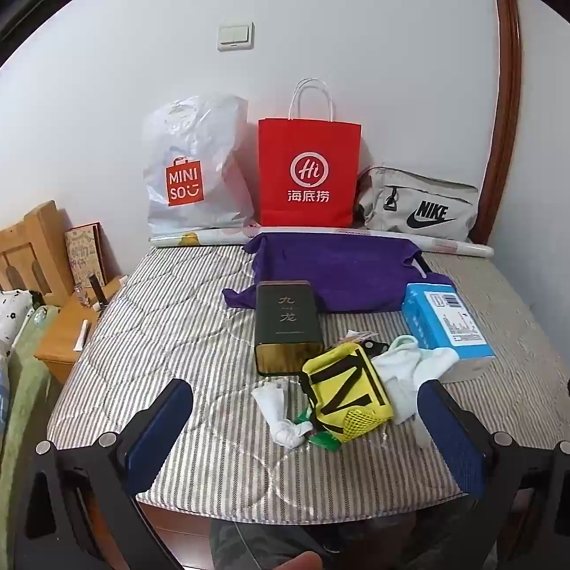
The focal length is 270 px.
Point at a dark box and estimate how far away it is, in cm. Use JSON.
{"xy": [287, 325], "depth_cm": 31.4}
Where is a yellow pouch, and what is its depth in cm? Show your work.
Pixel: (340, 382)
Opposite edges: (312, 408), (378, 376)
Span in pixels = √((378 - 312)² + (408 - 376)²) = 73 px
True span ≈ 7.5 cm
Distance from the camera = focal length × true span / span in pixels = 270 × 7.5 / 73 = 27.7 cm
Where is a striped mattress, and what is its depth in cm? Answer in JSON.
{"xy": [170, 325], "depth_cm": 38.5}
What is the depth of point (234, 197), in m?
0.548
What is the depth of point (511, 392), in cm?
31.0
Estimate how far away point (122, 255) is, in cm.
74.3
